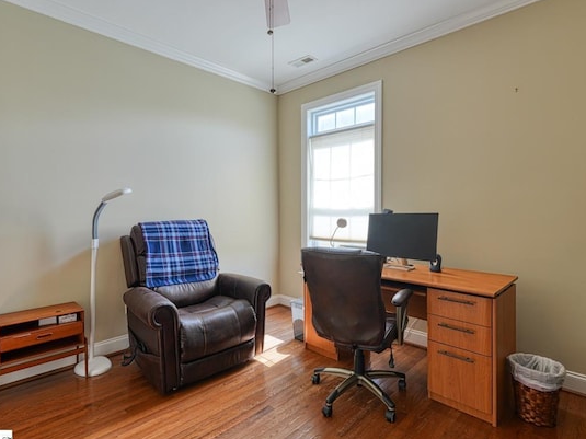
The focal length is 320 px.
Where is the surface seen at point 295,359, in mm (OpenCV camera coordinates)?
(24, 1172, 2740)

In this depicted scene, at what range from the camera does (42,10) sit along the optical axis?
8.17 feet

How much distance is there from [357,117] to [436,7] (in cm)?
122

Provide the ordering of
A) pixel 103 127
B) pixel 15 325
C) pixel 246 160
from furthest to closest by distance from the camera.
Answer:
1. pixel 246 160
2. pixel 103 127
3. pixel 15 325

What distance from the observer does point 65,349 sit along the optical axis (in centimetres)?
236

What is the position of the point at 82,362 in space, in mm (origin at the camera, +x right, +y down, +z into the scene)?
(-1636, 1120, 2644)

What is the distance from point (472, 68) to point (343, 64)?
4.33 feet

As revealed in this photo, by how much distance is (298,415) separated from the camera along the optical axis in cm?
201

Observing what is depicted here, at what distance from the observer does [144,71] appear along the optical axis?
9.99 ft

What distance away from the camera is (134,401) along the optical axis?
2212 millimetres

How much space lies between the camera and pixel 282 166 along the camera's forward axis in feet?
13.7

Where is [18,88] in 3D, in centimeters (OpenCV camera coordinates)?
(-198, -95, 244)

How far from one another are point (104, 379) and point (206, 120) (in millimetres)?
2491

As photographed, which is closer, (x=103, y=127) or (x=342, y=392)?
(x=342, y=392)

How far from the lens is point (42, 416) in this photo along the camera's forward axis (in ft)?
6.78

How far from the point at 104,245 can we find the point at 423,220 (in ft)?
8.67

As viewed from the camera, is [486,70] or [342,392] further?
[486,70]

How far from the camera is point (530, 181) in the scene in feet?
7.44

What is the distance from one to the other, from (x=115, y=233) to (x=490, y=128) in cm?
322

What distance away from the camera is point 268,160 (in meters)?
4.11

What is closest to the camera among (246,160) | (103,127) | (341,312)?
(341,312)

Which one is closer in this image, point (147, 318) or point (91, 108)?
point (147, 318)

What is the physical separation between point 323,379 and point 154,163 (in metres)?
2.40
